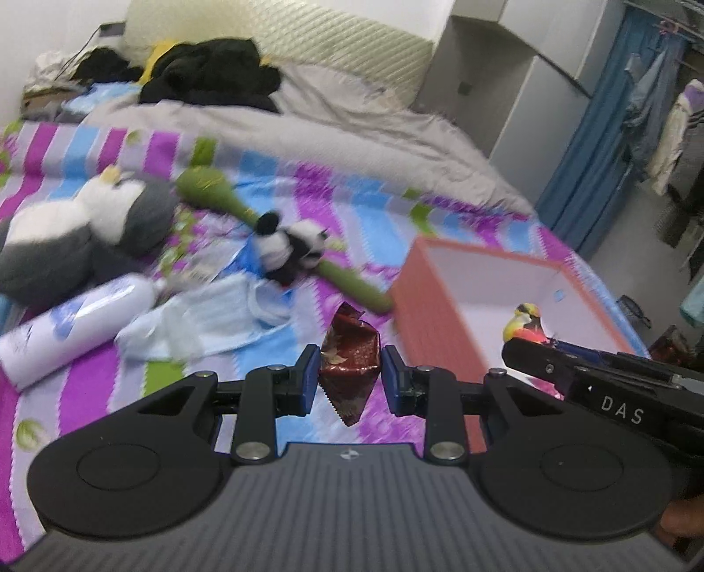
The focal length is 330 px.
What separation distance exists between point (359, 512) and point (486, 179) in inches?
39.47

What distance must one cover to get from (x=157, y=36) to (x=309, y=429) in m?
1.944

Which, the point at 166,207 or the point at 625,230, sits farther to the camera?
the point at 625,230

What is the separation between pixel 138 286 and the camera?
0.321 meters

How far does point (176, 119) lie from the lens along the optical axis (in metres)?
0.568

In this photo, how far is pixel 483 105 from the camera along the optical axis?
72.40 inches

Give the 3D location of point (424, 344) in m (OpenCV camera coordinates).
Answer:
(0.087, 0.080, 0.380)

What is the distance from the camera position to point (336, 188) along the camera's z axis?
0.650 metres

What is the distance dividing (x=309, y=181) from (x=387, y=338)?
0.365 metres

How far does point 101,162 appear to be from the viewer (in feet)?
1.575

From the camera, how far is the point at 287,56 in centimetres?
149.7

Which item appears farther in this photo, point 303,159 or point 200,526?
point 303,159

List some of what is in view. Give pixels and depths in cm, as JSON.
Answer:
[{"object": "crinkled dark-red foil packet", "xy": [350, 359], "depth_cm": 14.4}]

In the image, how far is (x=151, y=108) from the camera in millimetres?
570

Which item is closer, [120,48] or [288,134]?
[288,134]

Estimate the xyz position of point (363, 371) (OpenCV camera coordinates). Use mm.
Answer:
(5, 41, 140)

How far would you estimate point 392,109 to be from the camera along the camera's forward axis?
3.698 feet

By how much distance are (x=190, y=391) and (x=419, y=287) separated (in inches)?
13.93
